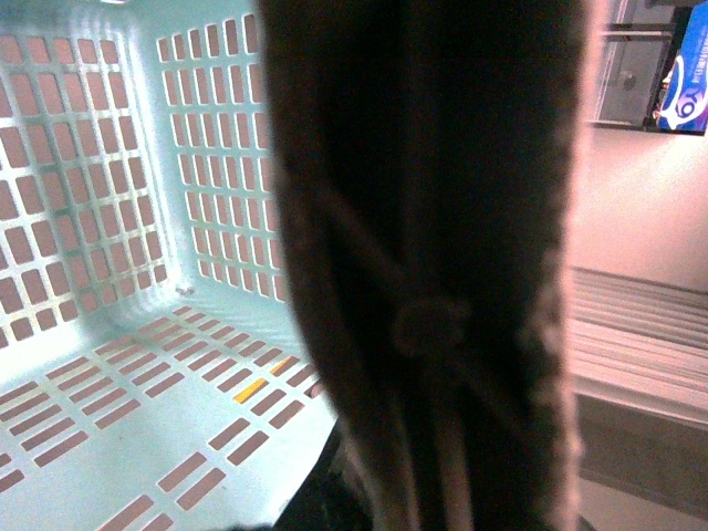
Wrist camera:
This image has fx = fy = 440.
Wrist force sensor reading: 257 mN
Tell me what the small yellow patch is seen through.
The slots in the basket's bottom

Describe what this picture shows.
A blurry dark object close to the camera blocks the middle of the view, with a pale, slotted plastic basket behind it and whitish surfaces and a blue item to the right.

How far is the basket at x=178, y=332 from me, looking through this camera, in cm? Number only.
31.0

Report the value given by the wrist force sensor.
257 mN

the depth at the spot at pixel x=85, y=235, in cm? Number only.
28.5

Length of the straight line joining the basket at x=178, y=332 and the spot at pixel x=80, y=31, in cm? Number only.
19.4

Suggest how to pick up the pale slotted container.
Grip it by the rim

